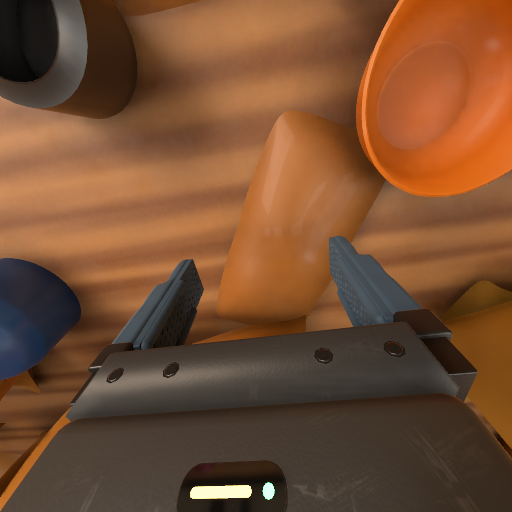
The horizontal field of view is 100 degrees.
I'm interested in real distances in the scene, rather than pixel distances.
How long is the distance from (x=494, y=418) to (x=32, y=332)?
406 millimetres

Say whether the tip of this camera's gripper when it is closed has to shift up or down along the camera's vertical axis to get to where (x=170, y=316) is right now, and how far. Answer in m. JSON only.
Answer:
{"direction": "down", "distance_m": 0.025}

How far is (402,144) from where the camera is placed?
16.6 cm

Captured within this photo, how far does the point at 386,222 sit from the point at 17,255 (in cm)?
38.0

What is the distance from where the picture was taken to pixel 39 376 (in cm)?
31.9

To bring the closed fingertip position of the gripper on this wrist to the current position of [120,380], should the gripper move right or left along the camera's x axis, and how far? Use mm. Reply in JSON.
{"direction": "left", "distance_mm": 43}

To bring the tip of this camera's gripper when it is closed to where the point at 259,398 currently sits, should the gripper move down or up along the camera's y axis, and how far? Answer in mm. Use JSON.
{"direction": "down", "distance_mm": 27}

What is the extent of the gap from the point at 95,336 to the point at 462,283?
1.457ft

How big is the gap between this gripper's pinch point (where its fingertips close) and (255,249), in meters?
0.045

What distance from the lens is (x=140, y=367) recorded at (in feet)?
0.210

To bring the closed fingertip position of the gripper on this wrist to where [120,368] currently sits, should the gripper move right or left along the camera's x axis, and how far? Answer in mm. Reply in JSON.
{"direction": "left", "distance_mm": 46}

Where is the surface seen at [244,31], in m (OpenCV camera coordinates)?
(-0.008, -0.152, 0.144)

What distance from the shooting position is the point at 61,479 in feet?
0.140

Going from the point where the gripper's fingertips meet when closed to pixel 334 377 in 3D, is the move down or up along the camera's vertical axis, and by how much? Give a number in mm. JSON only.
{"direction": "down", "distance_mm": 22}

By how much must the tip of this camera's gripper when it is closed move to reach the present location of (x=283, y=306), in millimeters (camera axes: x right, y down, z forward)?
(24, 46, 67)

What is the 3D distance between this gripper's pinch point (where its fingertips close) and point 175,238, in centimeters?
10.7

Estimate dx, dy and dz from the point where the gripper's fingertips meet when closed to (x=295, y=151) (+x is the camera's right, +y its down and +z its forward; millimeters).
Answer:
(26, -88, 11)

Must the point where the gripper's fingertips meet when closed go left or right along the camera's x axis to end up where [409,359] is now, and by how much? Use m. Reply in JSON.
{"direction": "right", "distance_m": 0.033}

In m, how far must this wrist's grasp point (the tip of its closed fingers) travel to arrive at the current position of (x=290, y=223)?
0.048

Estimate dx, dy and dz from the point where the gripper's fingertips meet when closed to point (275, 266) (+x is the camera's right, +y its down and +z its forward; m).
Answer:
(0.014, 0.003, 0.042)
